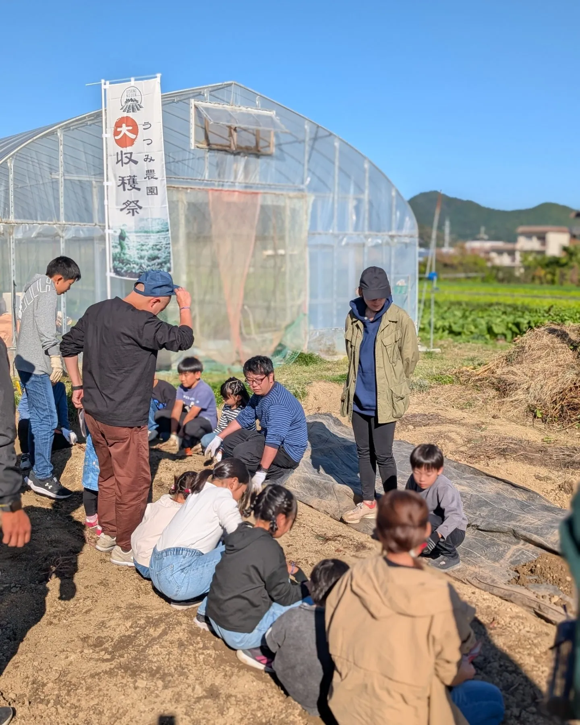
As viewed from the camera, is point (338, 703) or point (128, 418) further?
point (128, 418)

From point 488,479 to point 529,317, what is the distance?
1222 centimetres

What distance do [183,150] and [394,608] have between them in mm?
9564

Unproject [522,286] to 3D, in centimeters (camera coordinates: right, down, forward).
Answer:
(1470, -482, 4344)

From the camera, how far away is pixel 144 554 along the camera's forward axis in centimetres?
397

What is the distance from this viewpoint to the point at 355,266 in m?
12.9

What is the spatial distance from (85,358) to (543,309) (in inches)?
689

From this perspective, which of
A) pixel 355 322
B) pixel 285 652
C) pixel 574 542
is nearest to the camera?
pixel 574 542

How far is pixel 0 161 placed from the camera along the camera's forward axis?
9008mm

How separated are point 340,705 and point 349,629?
0.30m

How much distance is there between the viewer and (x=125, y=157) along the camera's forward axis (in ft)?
29.1

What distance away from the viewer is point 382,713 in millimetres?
2371

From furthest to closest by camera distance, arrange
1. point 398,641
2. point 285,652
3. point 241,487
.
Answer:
point 241,487, point 285,652, point 398,641

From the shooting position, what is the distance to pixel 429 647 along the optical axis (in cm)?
229

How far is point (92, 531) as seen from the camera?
490 cm

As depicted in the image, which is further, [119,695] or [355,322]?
[355,322]

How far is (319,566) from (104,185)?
7113 millimetres

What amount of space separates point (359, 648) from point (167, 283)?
2.49 m

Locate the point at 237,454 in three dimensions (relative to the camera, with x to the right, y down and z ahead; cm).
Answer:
(-41, 73, 546)

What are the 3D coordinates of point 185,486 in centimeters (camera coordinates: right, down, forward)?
(-60, 71, 394)

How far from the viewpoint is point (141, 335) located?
402 cm

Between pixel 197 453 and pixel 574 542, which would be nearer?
pixel 574 542

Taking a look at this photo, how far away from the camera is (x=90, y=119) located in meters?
9.79
